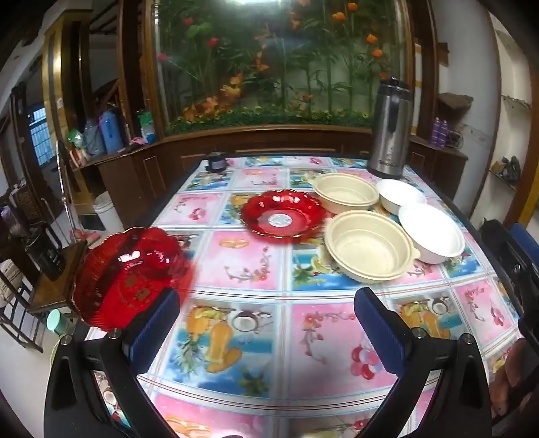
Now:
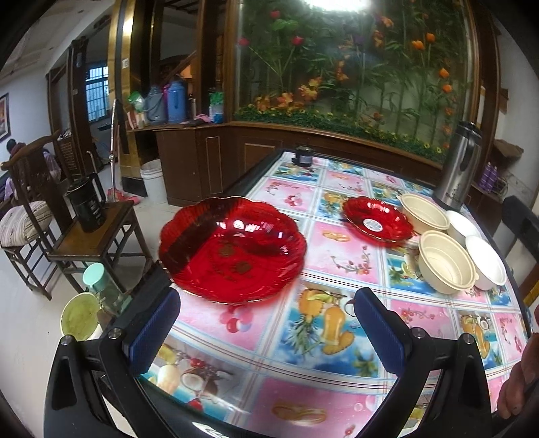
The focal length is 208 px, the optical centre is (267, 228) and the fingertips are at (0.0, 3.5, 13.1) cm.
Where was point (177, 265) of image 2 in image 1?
[93, 303]
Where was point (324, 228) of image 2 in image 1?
[222, 237]
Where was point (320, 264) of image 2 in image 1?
[212, 278]
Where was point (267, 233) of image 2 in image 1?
[156, 258]
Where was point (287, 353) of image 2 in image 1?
[175, 372]
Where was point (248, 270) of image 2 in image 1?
[146, 296]
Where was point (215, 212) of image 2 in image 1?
[116, 248]
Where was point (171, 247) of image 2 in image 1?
[85, 289]
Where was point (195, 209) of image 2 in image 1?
[100, 248]
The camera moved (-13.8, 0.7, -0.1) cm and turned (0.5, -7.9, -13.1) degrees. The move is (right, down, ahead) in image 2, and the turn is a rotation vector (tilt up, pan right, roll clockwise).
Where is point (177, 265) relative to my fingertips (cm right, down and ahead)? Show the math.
Same point in image 1: (93, 303)
Lens distortion: too large to triangulate
Depth by eye ≈ 25.6 cm
Right of the camera ≈ -12.0 cm
Down from the camera ≈ 5.0 cm
From the fingertips = (right, down, depth) - fingertips = (-12.0, 5.0, 25.6) - (0.0, 3.5, 13.1) = (-12.0, 1.5, 12.5) cm
If I closed now, would that point be between the fingertips? no
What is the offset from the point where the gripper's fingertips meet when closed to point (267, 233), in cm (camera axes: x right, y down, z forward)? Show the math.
Same point in image 1: (156, 258)
Lens distortion: too large to triangulate
Depth by eye ≈ 33.0 cm
Right of the camera = (x - centre x) * depth / focal length = (267 - 267) * 33.0 / 208 = 0.0 cm
Down from the camera = (y - centre y) * depth / focal length = (233 - 228) * 33.0 / 208 = 0.8 cm
From the fingertips = (right, down, depth) - fingertips = (0.0, 0.8, 33.0) - (0.0, 3.5, 13.1) = (0.0, -2.7, 19.9) cm
If I closed now, would that point be between the fingertips? no
